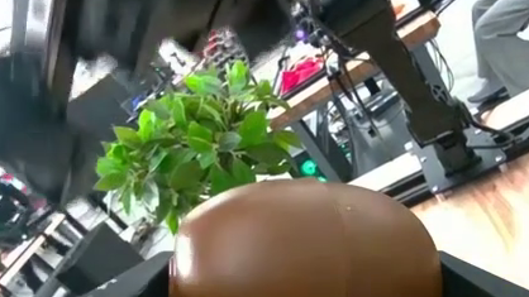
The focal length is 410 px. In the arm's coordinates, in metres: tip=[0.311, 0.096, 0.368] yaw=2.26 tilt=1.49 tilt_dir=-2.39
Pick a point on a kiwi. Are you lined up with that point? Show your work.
Kiwi: at (300, 281)
Where the gripper would land if lowered vertically: below the picture
Error right in the picture ≈ 0.007 m
Error up in the picture ≈ -0.029 m (measured parallel to the ground, though from here the point appears above the landing spot)
Picture right, in the arm's axes = (cos(yaw), sin(yaw)) = (cos(2.26), sin(2.26)) = (-0.636, 0.772)
Picture up, in the arm's axes = (-sin(yaw), cos(yaw)) = (-0.772, -0.636)
Move = error right · picture right + error up · picture up = 0.007 · (-0.636, 0.772) + (-0.029) · (-0.772, -0.636) = (0.018, 0.024) m
New position = tip + move = (0.311, 0.096) + (0.018, 0.024) = (0.329, 0.120) m
Distance to move = √(0.018² + 0.024²) = 0.030 m
Lined up (within 0.02 m)? 0.030 ≥ 0.02, so no
